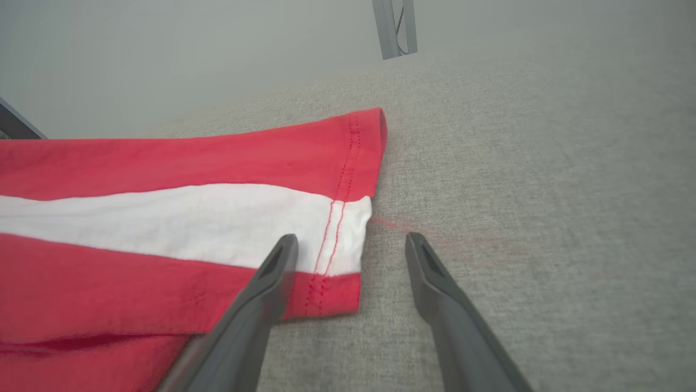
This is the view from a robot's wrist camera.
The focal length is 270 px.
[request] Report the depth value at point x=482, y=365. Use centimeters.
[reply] 5.7 centimeters
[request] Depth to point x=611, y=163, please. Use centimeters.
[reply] 10.8 centimeters
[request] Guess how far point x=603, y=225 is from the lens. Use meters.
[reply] 0.092 meters
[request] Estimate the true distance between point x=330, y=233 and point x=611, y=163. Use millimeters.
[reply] 121 millimeters
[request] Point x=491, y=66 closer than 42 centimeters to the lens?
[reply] Yes
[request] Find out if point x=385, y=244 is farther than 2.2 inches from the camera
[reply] Yes
